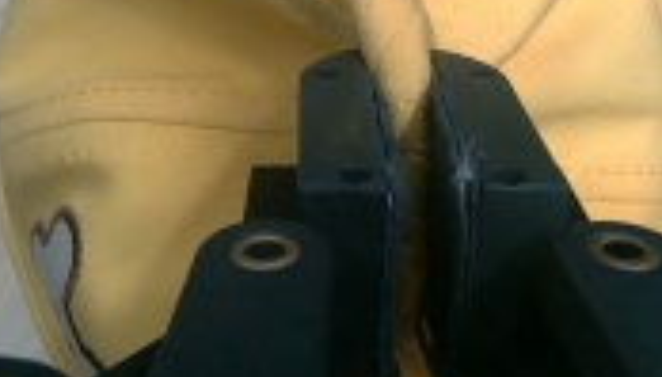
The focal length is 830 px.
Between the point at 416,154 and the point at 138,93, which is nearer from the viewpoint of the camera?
the point at 416,154

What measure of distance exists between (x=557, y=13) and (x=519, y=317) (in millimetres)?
71

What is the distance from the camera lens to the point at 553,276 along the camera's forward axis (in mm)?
75

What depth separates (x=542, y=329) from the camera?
3.18 inches

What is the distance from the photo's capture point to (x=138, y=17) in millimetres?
140

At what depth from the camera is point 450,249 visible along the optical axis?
86 millimetres

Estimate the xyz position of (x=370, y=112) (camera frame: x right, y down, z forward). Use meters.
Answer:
(0.005, -0.009, 0.094)

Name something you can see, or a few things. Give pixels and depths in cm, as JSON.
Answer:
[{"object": "yellow fabric", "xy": [408, 43], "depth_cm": 10.7}]

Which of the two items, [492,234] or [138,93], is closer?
[492,234]

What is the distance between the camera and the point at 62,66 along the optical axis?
5.55 inches

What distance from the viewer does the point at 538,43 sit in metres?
0.134

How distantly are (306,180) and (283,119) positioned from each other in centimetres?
5.3

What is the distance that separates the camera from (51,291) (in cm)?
13.7

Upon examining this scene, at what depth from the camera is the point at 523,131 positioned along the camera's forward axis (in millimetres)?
90

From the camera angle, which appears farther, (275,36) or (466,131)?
(275,36)

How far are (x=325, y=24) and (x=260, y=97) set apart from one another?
1.8 centimetres

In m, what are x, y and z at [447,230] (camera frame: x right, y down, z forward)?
(0.012, 0.004, 0.088)

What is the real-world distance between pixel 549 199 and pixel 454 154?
0.011m
